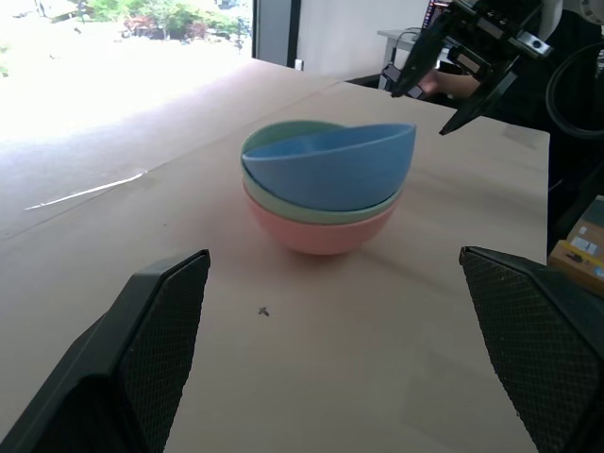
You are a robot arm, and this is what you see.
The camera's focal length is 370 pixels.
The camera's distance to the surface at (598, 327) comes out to 0.061 m.
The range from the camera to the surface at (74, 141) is 0.426 m.
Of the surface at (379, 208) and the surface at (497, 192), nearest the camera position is the surface at (379, 208).
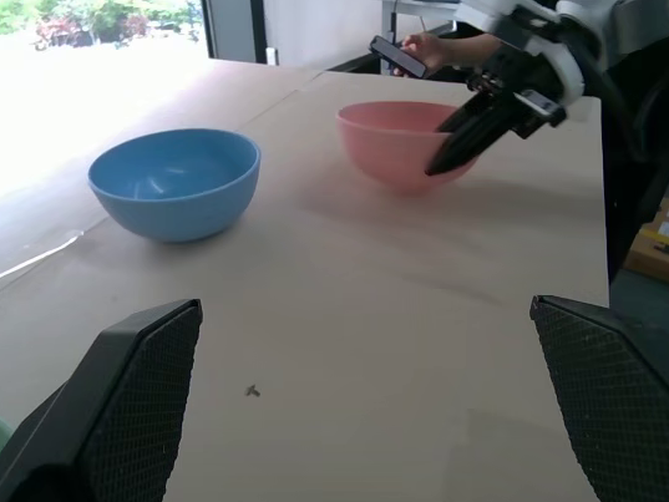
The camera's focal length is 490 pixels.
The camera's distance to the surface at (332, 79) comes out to 0.713 m.
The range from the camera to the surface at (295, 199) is 0.410 m.
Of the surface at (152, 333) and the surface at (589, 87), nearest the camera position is the surface at (152, 333).
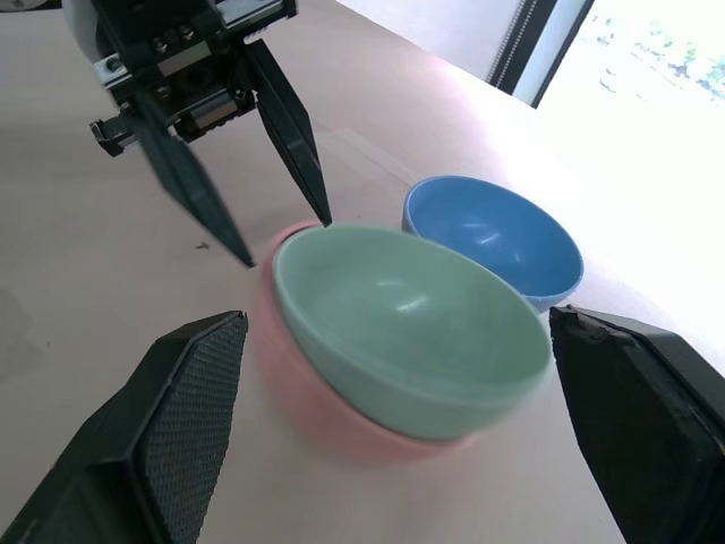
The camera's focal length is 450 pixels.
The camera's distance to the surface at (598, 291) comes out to 0.382 m.
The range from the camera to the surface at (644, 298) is 0.395 m.
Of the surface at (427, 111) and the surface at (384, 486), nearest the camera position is the surface at (384, 486).
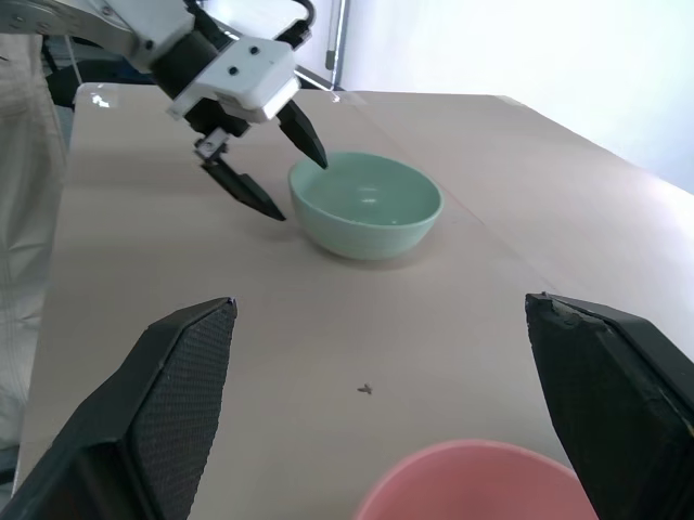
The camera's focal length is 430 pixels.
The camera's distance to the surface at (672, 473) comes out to 0.059 m.
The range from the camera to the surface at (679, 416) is 0.058 m.
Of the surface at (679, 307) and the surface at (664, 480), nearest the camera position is the surface at (664, 480).
